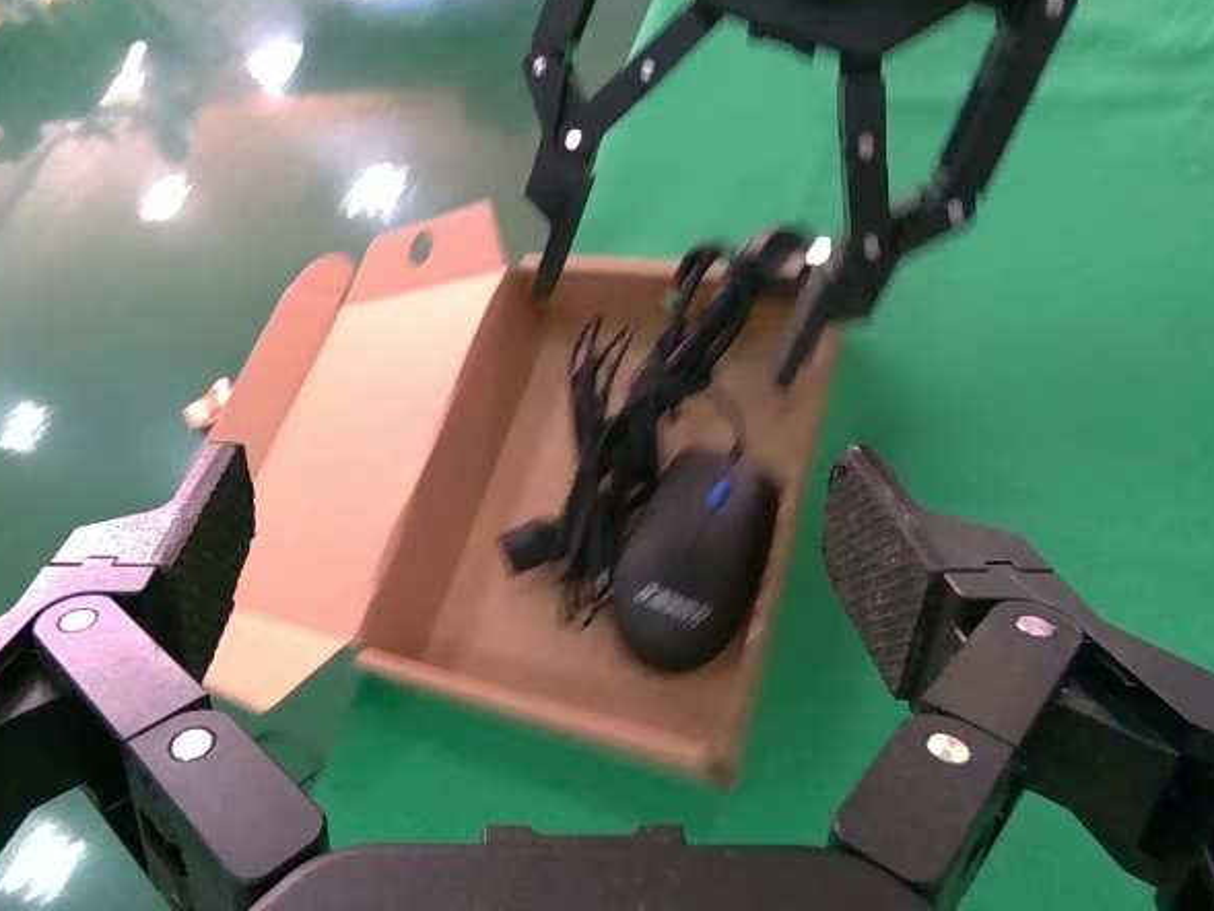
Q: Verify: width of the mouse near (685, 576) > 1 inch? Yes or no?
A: Yes
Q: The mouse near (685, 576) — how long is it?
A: 4.0 inches
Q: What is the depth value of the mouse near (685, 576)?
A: 15.3 inches
